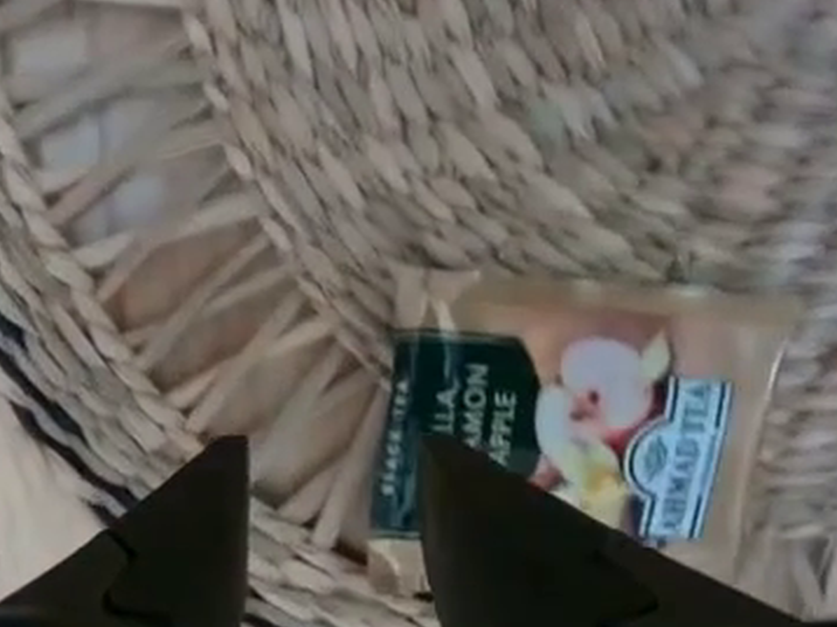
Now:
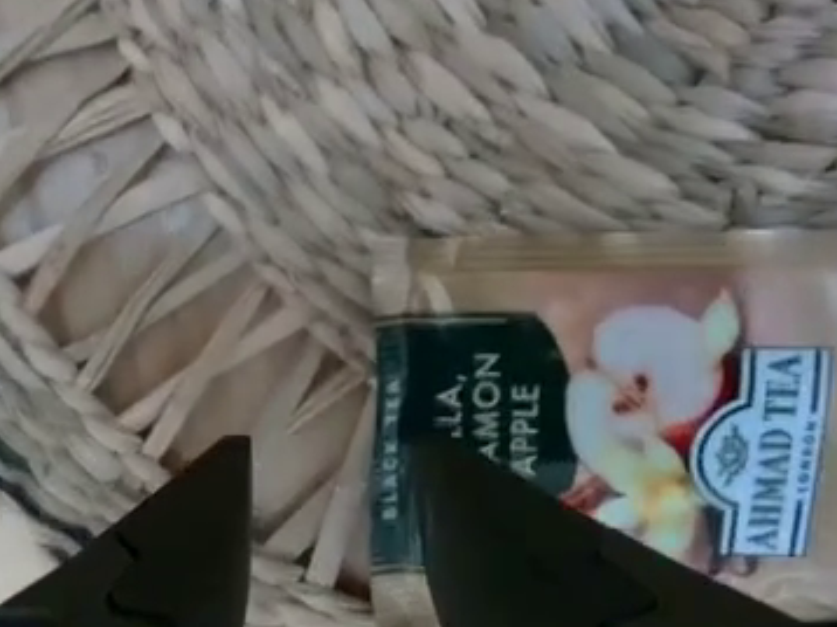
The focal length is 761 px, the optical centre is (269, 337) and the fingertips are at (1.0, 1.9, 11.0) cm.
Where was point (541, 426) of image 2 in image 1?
[514, 426]
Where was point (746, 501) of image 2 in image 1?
[662, 494]
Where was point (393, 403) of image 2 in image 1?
[402, 400]
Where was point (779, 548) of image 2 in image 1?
[682, 532]
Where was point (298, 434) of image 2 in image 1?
[320, 418]
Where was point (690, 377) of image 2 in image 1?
[630, 396]
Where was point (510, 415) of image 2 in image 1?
[492, 415]
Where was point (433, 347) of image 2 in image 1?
[437, 357]
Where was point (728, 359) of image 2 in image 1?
[658, 384]
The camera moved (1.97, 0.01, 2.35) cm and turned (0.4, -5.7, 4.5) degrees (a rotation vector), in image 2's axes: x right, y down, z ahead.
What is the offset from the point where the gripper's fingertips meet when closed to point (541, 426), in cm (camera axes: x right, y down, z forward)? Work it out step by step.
Same point in image 1: (514, 426)
Lens distortion: small
Corrected for the turn = (514, 426) rotated by (-0.4, 5.7, -4.5) degrees = (608, 412)
Parallax in x = 608 − 541 = 67 px
Pixels from centre = 608 − 269 = 339 px
Depth = (focal length × move right − pixels from centre × move ahead) ÷ parallax = (761 × 1.97 − 339 × 2.35) ÷ 67 = (1499.17 − 796.65) ÷ 67 = 702.52 ÷ 67 = 10.5 cm
Right of the camera = (x − centre x) × depth ÷ focal length = (541 − 269) × 10.5 ÷ 761 = 3.8 cm
Down from the camera = (y − centre y) × depth ÷ focal length = (426 − 337) × 10.5 ÷ 761 = 1.2 cm
From the fingertips = (right, down, depth) − fingertips = (3.8, 1.2, 10.5) − (1.0, 1.9, 11.0) = (2.8, -0.7, -0.5) cm
Would the fingertips close on that exact spot? maybe
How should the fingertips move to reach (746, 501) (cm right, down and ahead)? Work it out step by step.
Same point in image 1: (662, 494)
Lens distortion: small
Corrected for the turn = (662, 494) rotated by (-0.4, 5.7, -4.5) degrees = (776, 473)
Parallax in x = 776 − 746 = 30 px
Pixels from centre = 776 − 269 = 507 px
Depth = (focal length × move right − pixels from centre × move ahead) ÷ parallax = (761 × 1.97 − 507 × 2.35) ÷ 30 = (1499.17 − 1191.45) ÷ 30 = 307.72 ÷ 30 = 10.3 cm
Right of the camera = (x − centre x) × depth ÷ focal length = (746 − 269) × 10.3 ÷ 761 = 6.5 cm
Down from the camera = (y − centre y) × depth ÷ focal length = (501 − 337) × 10.3 ÷ 761 = 2.2 cm
From the fingertips = (right, down, depth) − fingertips = (6.5, 2.2, 10.3) − (1.0, 1.9, 11.0) = (5.5, 0.3, -0.7) cm
Would the fingertips close on that exact spot? no
